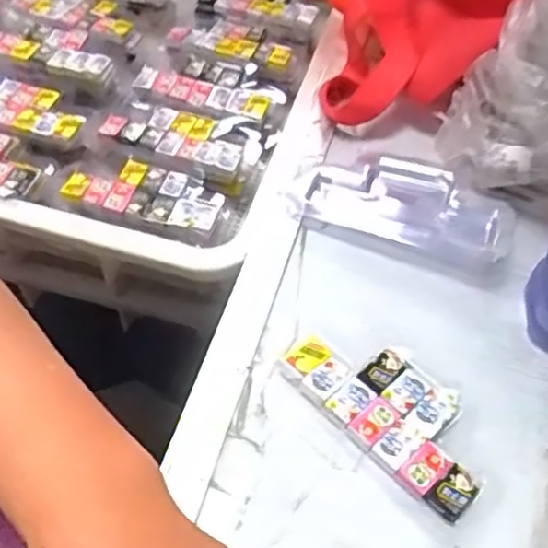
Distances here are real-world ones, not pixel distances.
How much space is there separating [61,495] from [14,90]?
42.7cm

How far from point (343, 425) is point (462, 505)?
0.069 meters

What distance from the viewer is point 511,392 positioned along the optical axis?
0.363 m

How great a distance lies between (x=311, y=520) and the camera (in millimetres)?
310

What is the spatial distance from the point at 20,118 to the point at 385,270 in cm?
32.9

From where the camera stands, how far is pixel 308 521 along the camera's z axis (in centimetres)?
31.0

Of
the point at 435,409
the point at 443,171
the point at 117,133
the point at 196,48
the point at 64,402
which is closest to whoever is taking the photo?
the point at 64,402

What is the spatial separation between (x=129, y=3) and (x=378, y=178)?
367mm

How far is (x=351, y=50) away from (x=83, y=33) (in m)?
0.261

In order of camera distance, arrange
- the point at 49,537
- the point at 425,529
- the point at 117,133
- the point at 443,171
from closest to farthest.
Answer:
the point at 49,537 < the point at 425,529 < the point at 443,171 < the point at 117,133

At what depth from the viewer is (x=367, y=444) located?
0.331 metres

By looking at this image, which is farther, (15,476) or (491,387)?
(491,387)

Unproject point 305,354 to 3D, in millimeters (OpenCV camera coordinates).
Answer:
(17, 44, 359)

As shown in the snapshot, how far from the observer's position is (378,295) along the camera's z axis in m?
0.407

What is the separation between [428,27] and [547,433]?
0.299m

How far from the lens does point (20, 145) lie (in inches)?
21.61

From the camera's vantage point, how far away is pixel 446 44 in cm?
49.0

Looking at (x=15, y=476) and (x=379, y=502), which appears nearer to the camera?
(x=15, y=476)

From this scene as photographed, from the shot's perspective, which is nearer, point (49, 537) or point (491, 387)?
point (49, 537)

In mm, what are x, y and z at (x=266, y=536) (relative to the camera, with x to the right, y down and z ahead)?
(-3, 122, 304)

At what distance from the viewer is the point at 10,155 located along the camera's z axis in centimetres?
54.8

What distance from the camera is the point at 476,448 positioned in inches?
13.44

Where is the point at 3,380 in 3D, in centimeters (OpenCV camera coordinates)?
(-11.2, 4.5, 27.6)
